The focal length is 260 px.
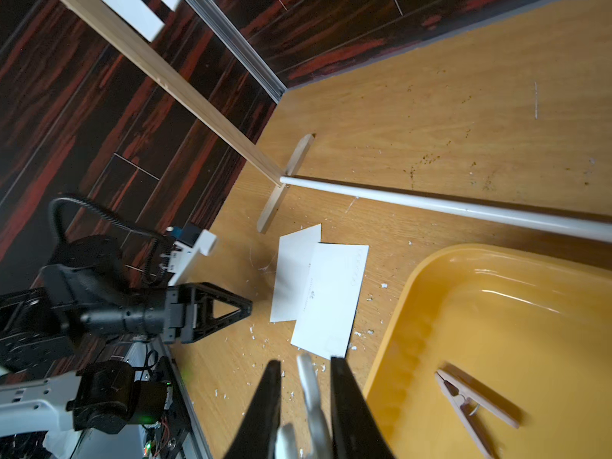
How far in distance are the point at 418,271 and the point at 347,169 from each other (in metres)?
0.258

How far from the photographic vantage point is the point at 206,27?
2.288 feet

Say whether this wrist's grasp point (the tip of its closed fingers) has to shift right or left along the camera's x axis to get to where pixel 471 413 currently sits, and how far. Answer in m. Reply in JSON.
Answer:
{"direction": "right", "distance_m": 0.134}

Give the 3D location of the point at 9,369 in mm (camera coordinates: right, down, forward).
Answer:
(-341, 150, 288)

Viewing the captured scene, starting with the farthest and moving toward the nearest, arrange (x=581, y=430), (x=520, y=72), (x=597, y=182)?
(x=520, y=72), (x=597, y=182), (x=581, y=430)

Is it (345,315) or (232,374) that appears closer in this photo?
(345,315)

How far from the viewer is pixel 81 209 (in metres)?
0.608

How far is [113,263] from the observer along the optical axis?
286 mm

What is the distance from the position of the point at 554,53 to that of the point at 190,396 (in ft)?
2.301

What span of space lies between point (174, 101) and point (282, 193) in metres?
0.425

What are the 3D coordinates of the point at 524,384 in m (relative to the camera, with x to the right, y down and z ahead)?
(0.166, 0.110, 0.200)

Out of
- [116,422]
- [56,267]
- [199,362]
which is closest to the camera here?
[56,267]

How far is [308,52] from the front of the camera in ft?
2.140

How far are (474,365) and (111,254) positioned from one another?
37.5cm

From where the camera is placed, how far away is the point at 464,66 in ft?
1.229

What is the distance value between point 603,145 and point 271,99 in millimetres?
812

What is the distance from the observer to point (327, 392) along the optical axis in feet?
0.986

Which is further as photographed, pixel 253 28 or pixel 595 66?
pixel 253 28

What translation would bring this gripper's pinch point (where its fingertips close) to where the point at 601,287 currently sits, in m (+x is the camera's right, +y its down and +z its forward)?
(0.191, -0.015, 0.074)

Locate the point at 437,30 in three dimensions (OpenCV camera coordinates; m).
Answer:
(0.231, -0.329, 0.457)

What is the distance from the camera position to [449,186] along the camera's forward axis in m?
0.313

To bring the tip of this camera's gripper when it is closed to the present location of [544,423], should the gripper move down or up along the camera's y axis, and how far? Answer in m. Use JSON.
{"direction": "down", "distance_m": 0.078}

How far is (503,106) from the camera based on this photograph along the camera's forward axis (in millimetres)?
311

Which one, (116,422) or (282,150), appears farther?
(282,150)

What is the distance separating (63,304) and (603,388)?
1.598ft

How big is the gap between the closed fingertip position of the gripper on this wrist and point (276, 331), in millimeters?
318

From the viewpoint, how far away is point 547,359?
7.79 inches
